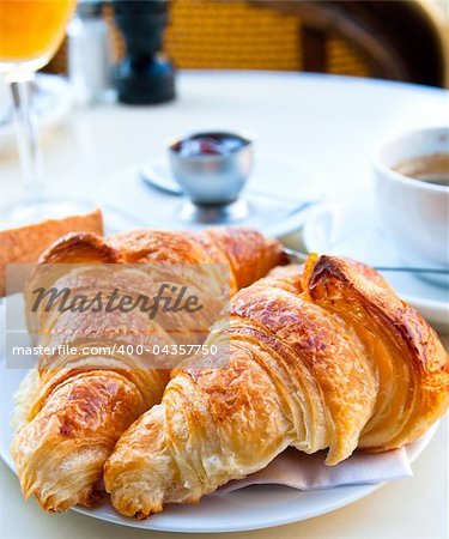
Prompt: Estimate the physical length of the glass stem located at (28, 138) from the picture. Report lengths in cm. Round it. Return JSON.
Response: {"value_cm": 8}

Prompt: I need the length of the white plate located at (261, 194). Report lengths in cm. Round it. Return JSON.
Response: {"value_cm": 14}

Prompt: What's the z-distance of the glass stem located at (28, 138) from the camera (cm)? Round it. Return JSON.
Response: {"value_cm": 78}

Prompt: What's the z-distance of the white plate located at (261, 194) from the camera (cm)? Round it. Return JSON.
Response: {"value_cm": 77}

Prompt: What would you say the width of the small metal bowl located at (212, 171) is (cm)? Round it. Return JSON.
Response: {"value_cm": 5}

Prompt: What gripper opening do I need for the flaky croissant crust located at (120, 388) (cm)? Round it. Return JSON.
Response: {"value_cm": 6}

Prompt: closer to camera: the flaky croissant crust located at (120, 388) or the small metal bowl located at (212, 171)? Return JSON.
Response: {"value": "flaky croissant crust"}

